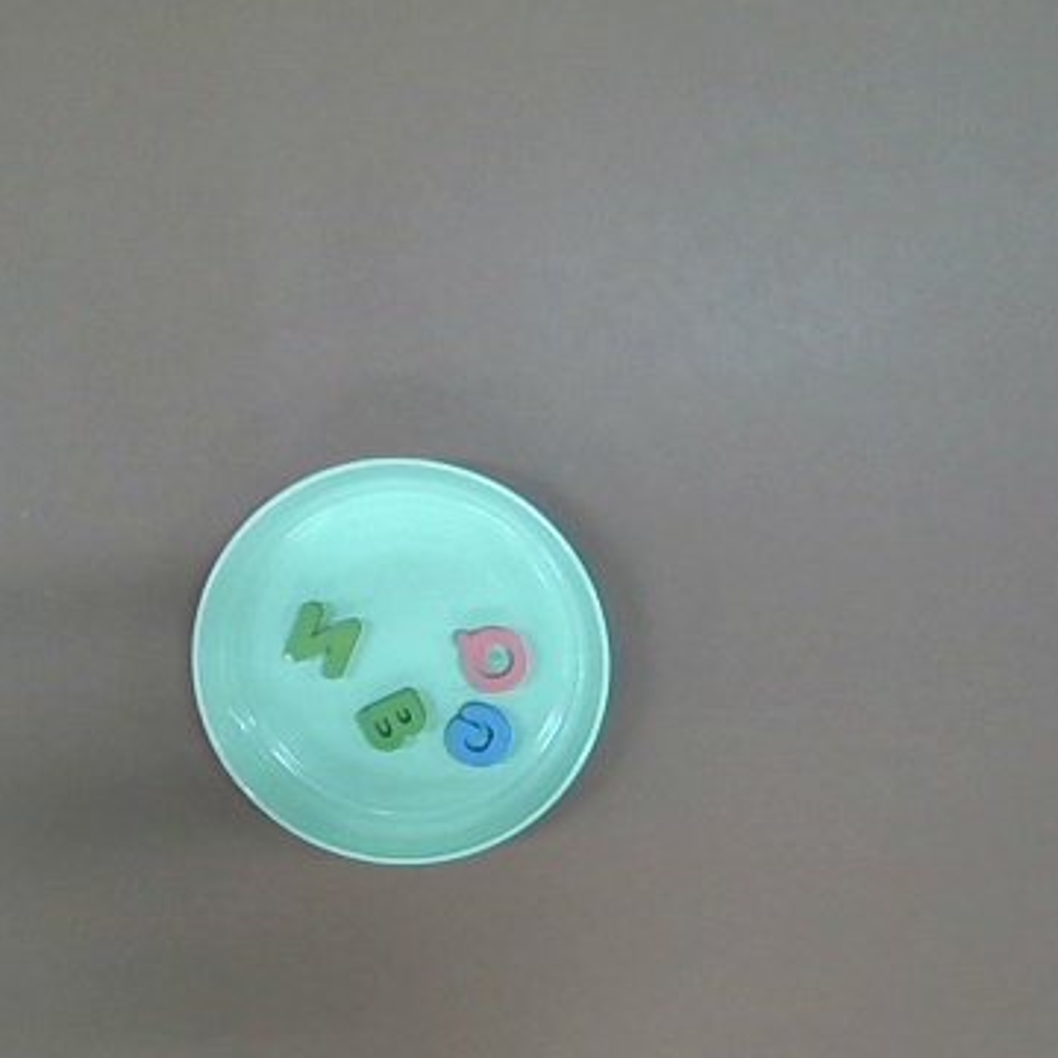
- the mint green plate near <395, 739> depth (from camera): 566 mm.
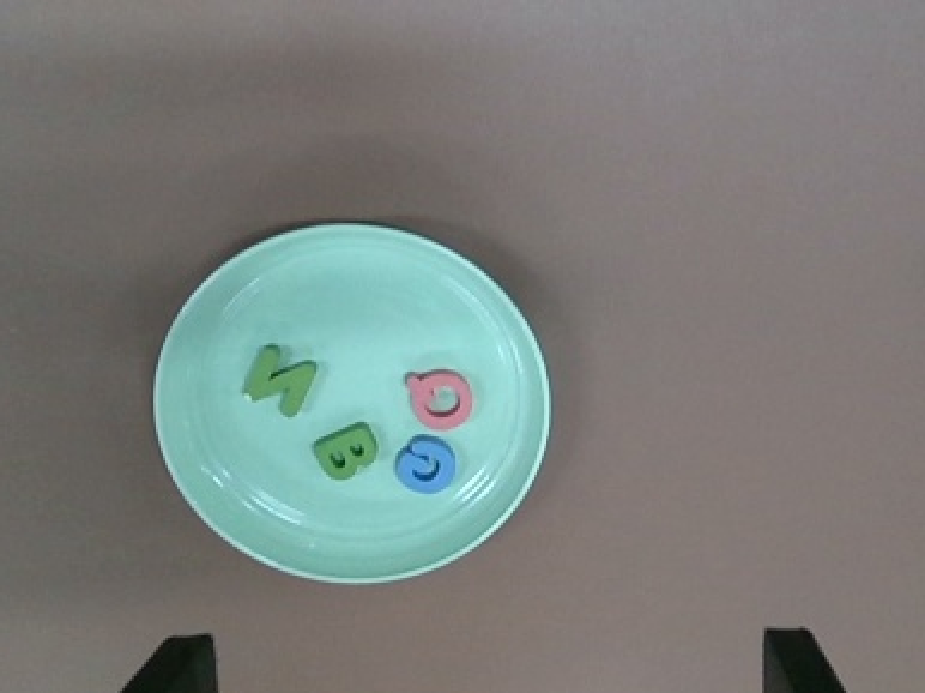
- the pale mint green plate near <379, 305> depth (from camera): 476 mm.
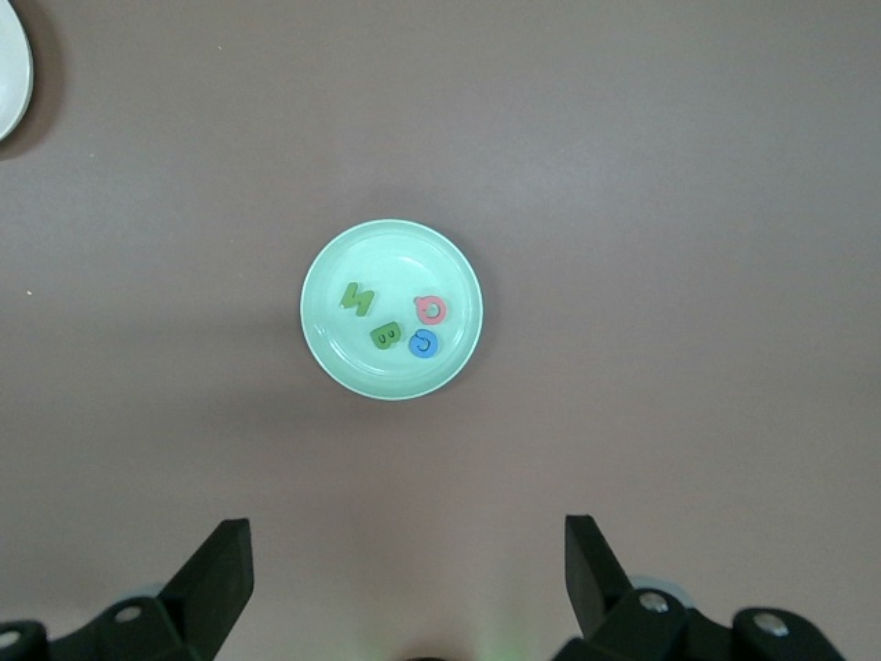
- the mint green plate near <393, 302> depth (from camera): 599 mm.
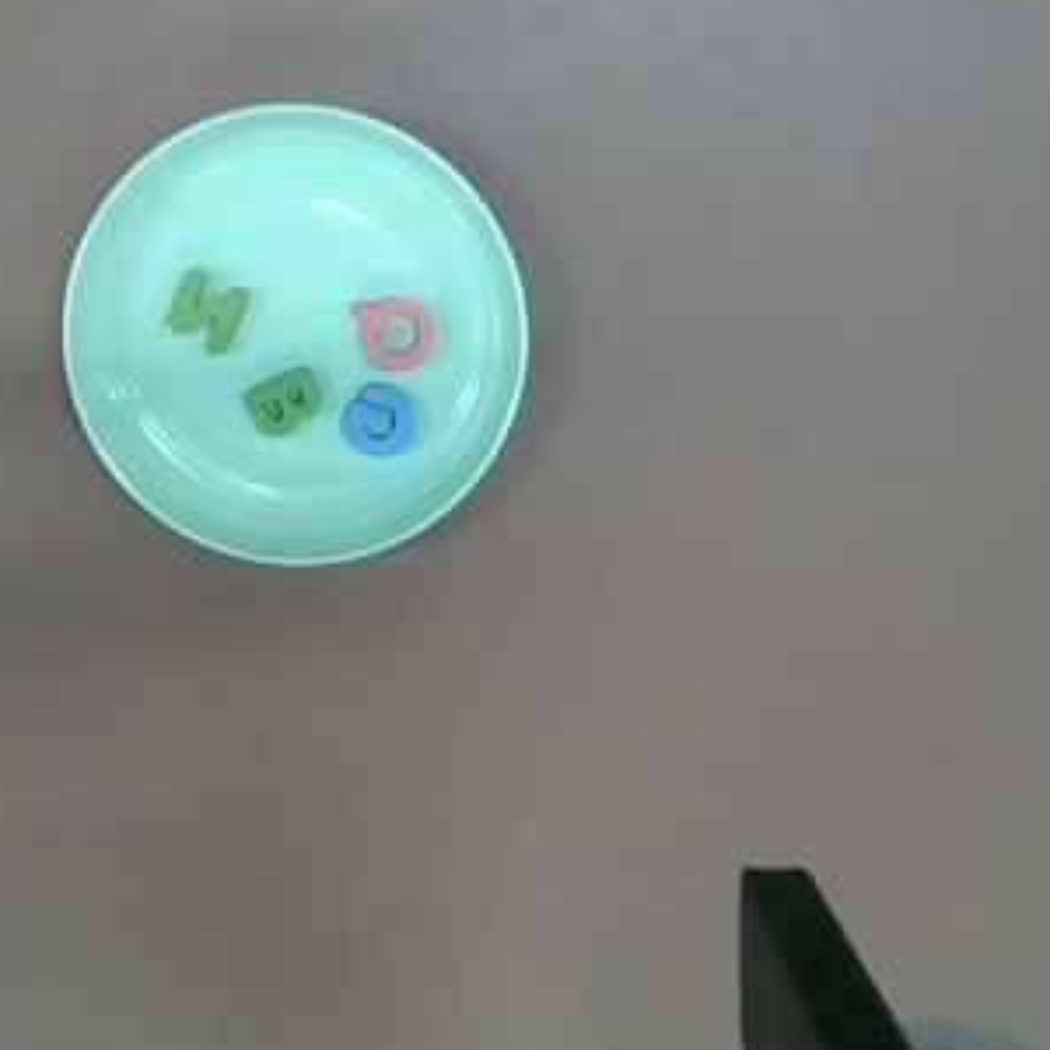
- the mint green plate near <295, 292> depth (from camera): 595 mm.
